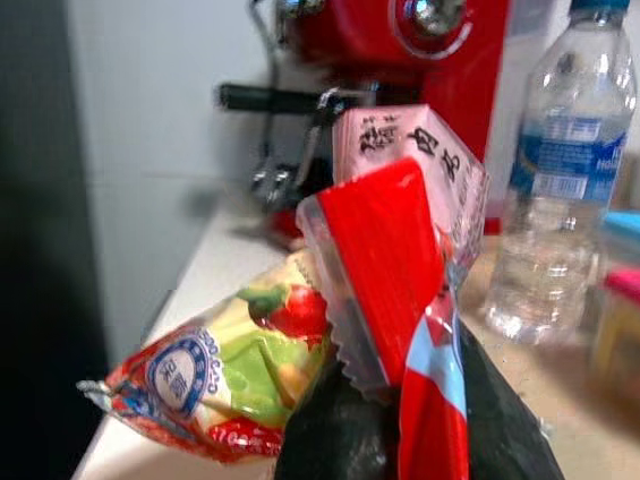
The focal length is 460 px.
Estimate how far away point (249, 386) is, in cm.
9.1
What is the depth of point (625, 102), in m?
0.247
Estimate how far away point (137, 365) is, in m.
0.099
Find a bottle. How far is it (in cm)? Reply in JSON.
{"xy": [580, 93], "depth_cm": 25.4}
